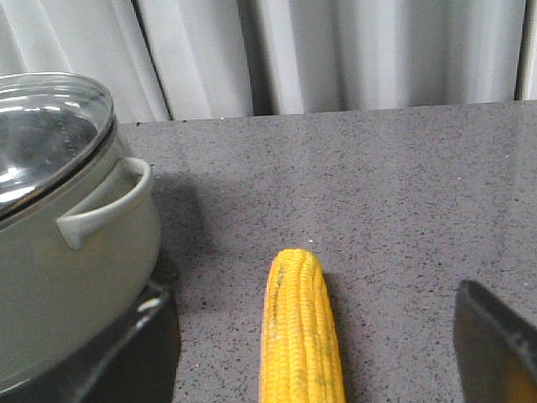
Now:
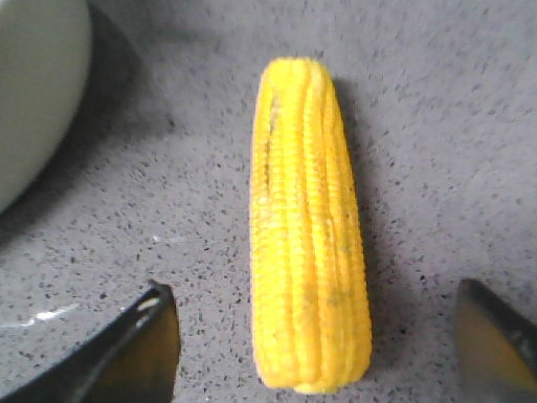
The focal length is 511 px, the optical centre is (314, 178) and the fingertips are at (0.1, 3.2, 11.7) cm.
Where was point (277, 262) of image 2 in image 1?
[279, 359]
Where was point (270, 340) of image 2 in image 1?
out of view
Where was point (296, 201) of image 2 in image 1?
[294, 322]
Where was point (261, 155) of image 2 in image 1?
[270, 300]
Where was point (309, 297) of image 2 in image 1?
[302, 377]
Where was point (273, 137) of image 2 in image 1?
[280, 289]
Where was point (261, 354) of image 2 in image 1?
out of view
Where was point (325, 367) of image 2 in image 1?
out of view
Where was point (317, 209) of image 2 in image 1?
[308, 328]
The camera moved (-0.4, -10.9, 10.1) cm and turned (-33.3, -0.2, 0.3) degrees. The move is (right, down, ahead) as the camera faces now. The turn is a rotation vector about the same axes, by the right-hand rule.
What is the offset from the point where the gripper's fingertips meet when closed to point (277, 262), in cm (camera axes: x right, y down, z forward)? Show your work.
Match in image 1: (279, 359)
Lens distortion: small
With the camera's turn undone = (279, 359) rotated by (33.3, 0.2, -0.3) degrees = (282, 53)
Disparity in y = 53 - 262 = -209 px
Pixels from centre = 53 - 178 = -125 px
Depth = (focal length * move down - pixels from centre * move ahead) / disparity = (511 * (-10.9) - (-125) * 10.1) / (-209) = (-5569.9 - (-1262.5)) / (-209) = -4307.4 / (-209) = 20.6 cm
Right of the camera = (x - centre x) * depth / focal length = (277 - 314) * 20.6 / 511 = -1.5 cm
Down from the camera = (y - centre y) * depth / focal length = (262 - 178) * 20.6 / 511 = 3.4 cm
Offset = (right, down, depth) - fingertips = (-1.5, 3.4, 20.6) - (0.1, 3.2, 11.7) = (-1.6, 0.2, 8.9) cm
Would the fingertips close on that exact spot? no
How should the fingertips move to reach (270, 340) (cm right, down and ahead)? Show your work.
Match in image 1: out of view, so can't triangulate
Depth ≈ 19.8 cm
Right of the camera = (x - centre x) * depth / focal length = (270 - 314) * 19.8 / 511 = -1.7 cm
Down from the camera = (y - centre y) * depth / focal length = (340 - 178) * 19.8 / 511 = 6.3 cm
Offset = (right, down, depth) - fingertips = (-1.7, 6.3, 19.8) - (0.1, 3.2, 11.7) = (-1.8, 3.1, 8.1) cm
Would the fingertips close on that exact spot? no
